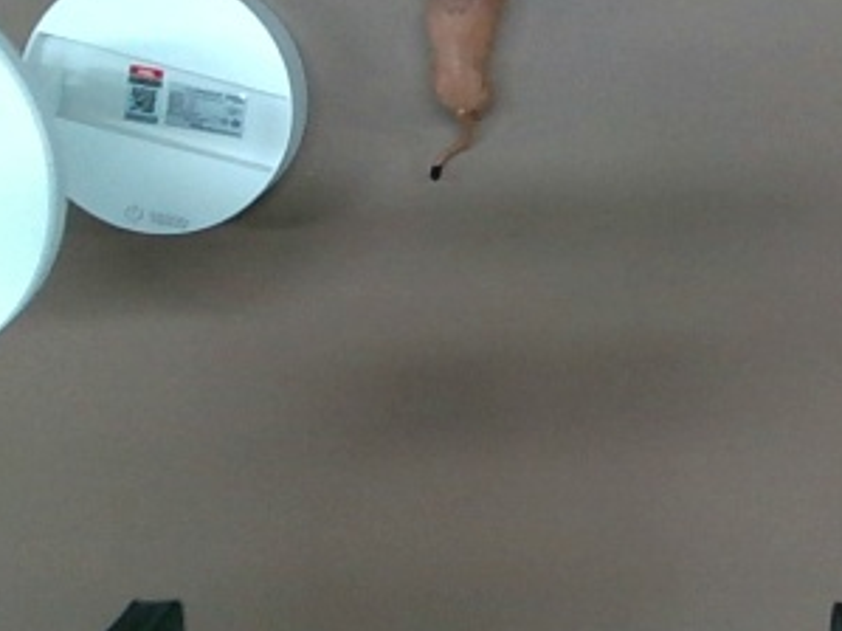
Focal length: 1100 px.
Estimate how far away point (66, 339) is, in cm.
52.6
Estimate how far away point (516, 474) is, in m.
0.555
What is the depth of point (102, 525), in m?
0.547
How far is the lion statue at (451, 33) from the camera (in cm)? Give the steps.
Real size ≈ 3.0 cm
Endpoints: (425, 35), (495, 32)
Size in the image = √((495 − 425)² + (35 − 32)²) = 70 px
Distance from the camera = focal length × real size / size in the image = 1100 × 3.0 / 70 = 47.1 cm
